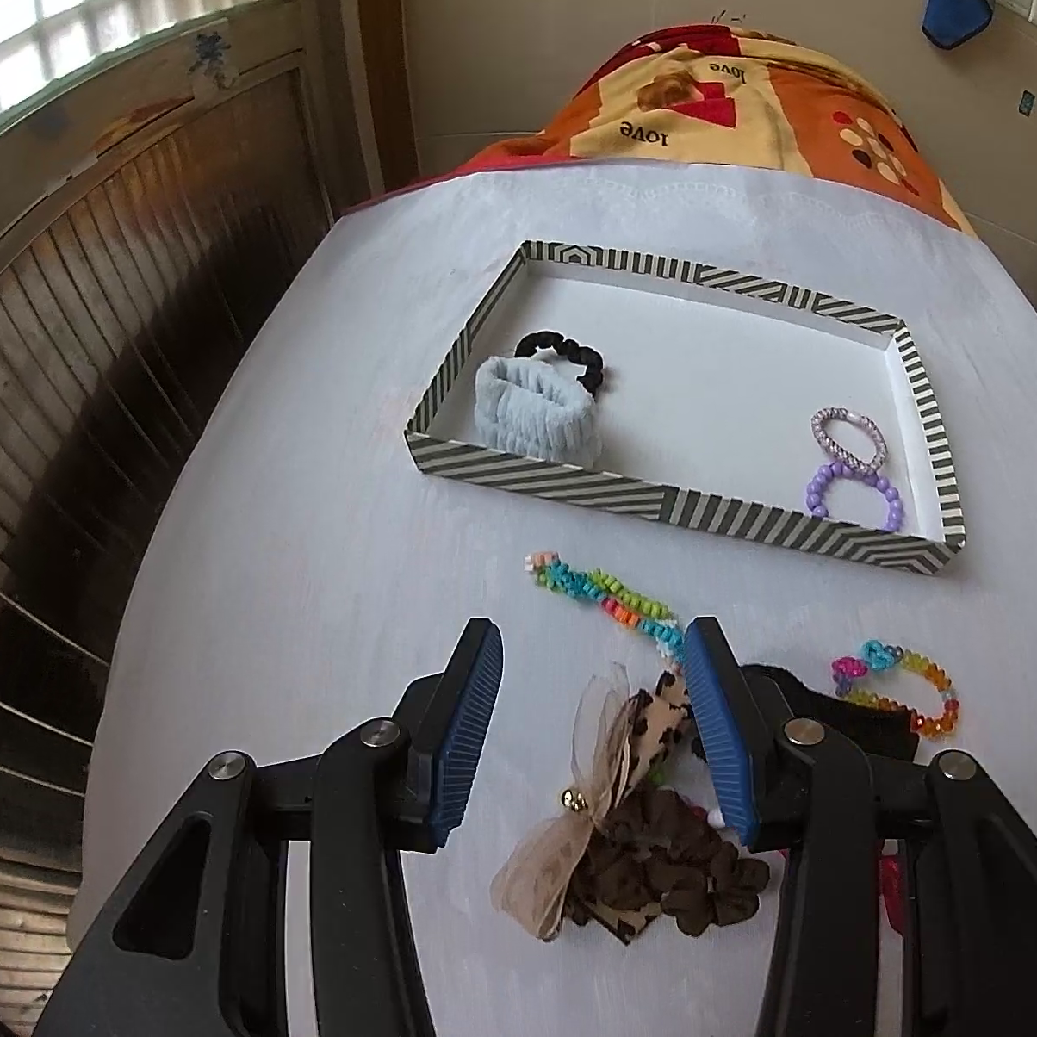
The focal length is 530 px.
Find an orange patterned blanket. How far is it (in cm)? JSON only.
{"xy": [687, 94], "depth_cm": 51.9}
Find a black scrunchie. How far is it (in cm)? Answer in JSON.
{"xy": [543, 338], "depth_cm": 35.4}
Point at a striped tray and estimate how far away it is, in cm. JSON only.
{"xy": [620, 494], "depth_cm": 27.9}
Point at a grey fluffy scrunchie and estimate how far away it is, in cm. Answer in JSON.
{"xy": [534, 412], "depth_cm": 28.0}
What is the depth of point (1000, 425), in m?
0.367
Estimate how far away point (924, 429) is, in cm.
32.3
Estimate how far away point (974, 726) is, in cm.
22.4
